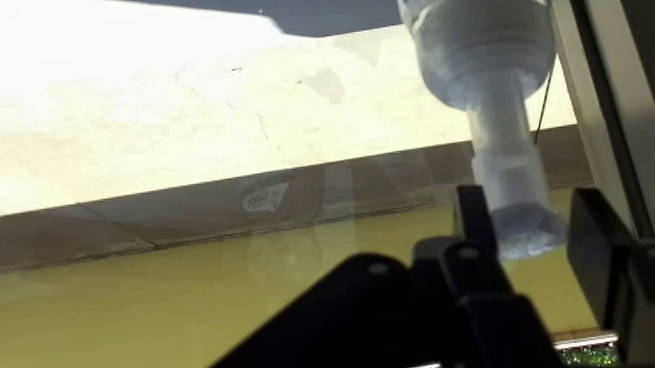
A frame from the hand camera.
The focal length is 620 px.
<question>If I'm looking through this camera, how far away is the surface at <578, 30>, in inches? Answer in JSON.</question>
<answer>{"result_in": 12.5}</answer>
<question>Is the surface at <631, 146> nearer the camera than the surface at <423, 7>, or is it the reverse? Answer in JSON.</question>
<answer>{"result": "surface at <423, 7>"}</answer>
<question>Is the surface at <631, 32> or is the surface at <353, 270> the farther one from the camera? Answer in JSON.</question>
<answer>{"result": "surface at <631, 32>"}</answer>
